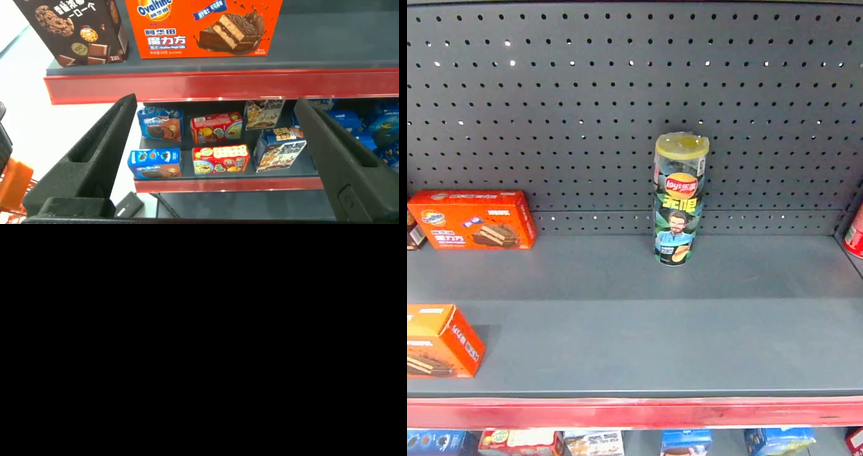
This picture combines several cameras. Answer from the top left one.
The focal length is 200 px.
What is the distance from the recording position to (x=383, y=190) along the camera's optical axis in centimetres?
6.8

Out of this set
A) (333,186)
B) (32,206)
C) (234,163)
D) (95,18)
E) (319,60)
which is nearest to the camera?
(32,206)

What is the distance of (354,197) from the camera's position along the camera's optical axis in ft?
0.246

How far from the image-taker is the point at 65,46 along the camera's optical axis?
0.694ft

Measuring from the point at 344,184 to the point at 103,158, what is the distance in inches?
3.84

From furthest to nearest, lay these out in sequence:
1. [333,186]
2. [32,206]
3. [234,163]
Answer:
[234,163] > [333,186] > [32,206]

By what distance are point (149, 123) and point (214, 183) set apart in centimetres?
23.1

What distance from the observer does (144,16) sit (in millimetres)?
193

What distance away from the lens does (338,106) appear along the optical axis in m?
0.569

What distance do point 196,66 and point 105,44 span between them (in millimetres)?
101

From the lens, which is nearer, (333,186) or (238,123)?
(333,186)

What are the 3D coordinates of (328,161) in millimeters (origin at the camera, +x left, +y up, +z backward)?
(-58, -21, -92)

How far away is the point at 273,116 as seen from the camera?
54.0cm

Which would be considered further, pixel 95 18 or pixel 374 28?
pixel 374 28

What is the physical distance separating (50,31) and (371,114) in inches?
26.87

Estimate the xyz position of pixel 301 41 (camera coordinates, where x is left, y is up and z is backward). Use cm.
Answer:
(-14.4, 10.4, -28.7)

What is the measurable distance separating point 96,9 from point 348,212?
0.230 m

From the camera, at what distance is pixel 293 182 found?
21.30 inches

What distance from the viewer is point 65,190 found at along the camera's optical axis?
0.066 metres

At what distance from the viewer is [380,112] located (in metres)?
0.508

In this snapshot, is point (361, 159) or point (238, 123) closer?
point (361, 159)

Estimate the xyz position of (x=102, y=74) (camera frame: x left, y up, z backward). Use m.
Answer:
(0.113, 0.048, -0.236)

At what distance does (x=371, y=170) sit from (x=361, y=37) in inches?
12.29
